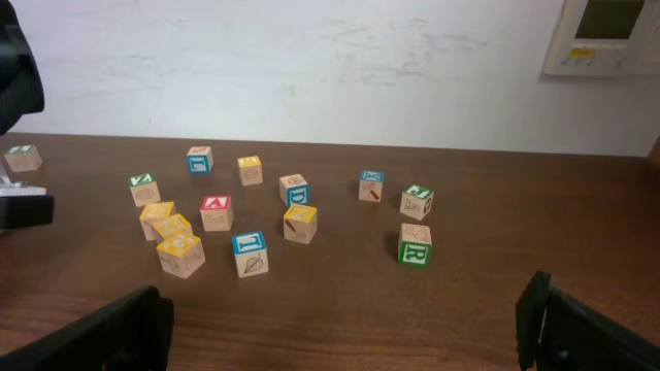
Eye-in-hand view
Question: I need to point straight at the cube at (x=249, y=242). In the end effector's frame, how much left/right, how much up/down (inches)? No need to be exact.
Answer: 3 in to the left and 5 in down

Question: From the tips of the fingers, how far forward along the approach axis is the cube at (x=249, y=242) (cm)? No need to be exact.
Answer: roughly 20 cm

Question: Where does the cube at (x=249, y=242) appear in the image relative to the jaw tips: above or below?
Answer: above

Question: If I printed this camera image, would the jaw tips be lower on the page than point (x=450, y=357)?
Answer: no

